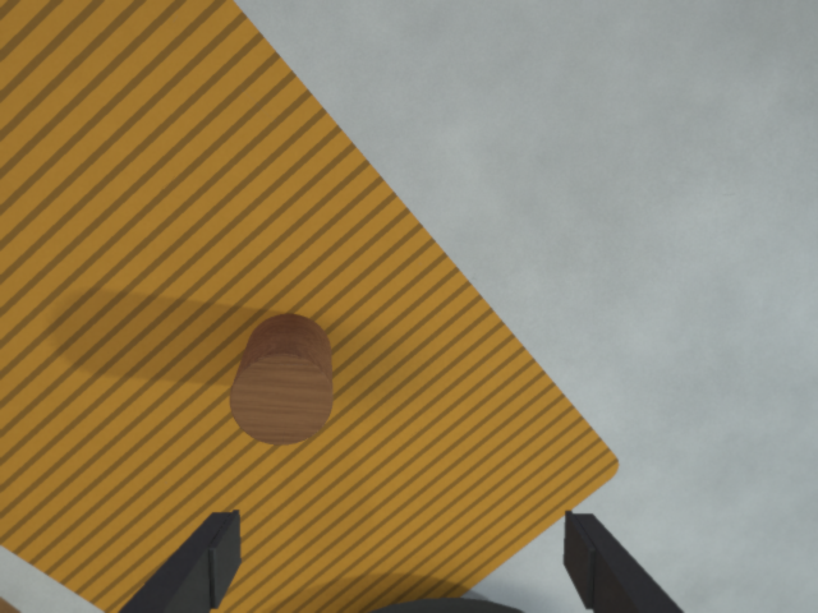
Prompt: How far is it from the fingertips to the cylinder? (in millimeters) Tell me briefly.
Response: Around 96 mm to the cylinder.

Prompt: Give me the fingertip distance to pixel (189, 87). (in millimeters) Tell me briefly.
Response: Around 183 mm to pixel (189, 87).

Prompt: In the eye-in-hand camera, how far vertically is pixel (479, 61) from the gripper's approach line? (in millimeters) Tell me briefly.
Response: Around 138 mm up, I think.

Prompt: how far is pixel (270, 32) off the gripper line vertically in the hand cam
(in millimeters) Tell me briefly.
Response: It's 144 mm up.

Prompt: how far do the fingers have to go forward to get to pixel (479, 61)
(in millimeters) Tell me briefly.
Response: Pixel (479, 61) is 121 mm ahead.

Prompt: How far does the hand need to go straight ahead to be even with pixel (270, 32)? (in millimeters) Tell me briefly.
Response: 108 mm along the approach axis.

